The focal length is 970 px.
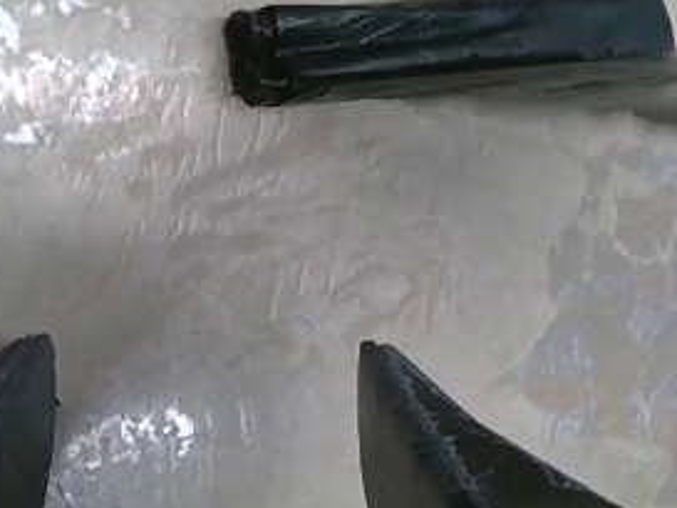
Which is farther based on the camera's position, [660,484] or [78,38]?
[660,484]

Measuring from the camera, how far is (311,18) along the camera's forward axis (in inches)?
7.22

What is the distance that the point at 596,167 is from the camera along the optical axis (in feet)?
0.827

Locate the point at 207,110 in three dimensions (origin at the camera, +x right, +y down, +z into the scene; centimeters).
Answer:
(-2.4, -2.6, 17.5)

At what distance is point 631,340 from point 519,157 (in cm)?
6.6

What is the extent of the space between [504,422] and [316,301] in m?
0.065

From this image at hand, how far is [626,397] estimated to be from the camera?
10.36 inches

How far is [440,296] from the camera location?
216 mm

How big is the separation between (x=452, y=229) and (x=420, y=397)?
0.103 m

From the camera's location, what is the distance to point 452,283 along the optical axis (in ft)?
0.716

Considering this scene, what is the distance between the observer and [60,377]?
158 millimetres

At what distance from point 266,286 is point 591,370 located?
10.6 centimetres

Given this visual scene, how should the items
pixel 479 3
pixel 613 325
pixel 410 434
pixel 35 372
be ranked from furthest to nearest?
pixel 613 325 → pixel 479 3 → pixel 35 372 → pixel 410 434

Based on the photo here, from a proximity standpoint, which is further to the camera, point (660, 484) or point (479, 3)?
point (660, 484)

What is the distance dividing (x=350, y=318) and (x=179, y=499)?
51mm

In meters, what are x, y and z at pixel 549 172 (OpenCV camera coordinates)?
(0.051, -0.020, 0.240)

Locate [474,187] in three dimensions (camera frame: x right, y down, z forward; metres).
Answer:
(0.031, -0.015, 0.222)

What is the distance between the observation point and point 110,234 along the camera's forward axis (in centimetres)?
16.3

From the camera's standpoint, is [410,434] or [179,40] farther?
[179,40]

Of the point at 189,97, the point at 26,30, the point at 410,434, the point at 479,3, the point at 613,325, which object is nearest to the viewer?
the point at 410,434

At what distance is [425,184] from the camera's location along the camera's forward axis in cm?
21.2

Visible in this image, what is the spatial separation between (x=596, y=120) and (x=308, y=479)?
0.122 metres

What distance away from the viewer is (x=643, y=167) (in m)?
0.266
